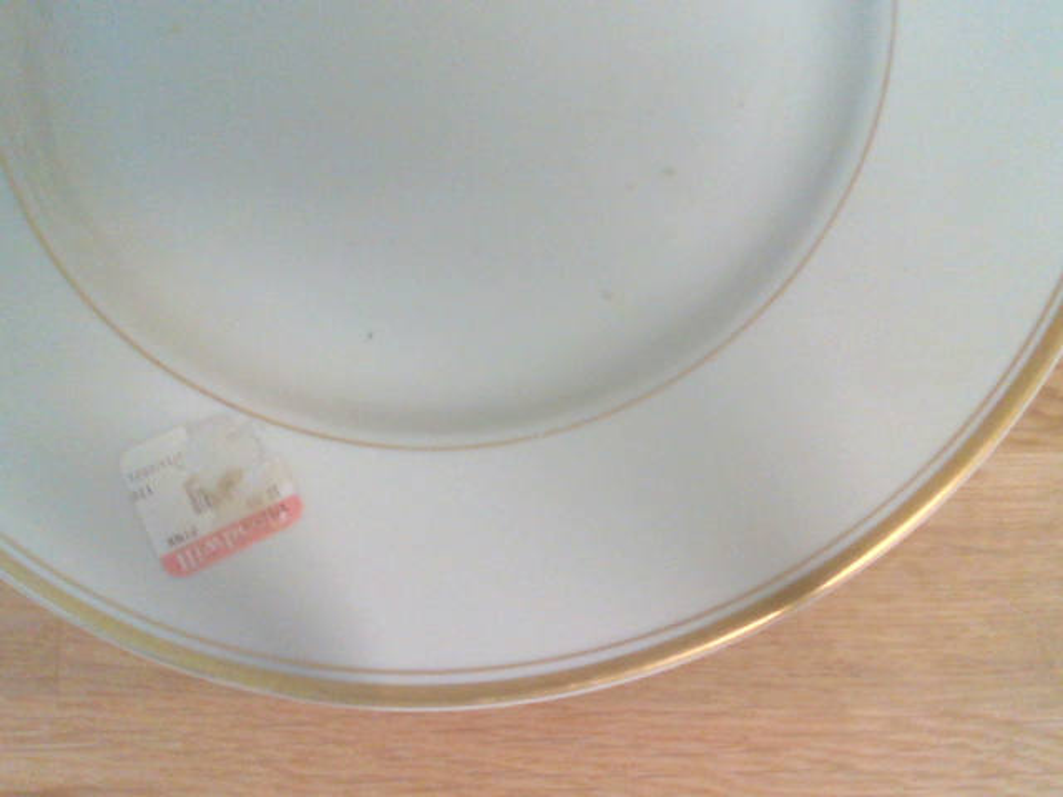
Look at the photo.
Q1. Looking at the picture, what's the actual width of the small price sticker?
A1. 2.5 centimetres

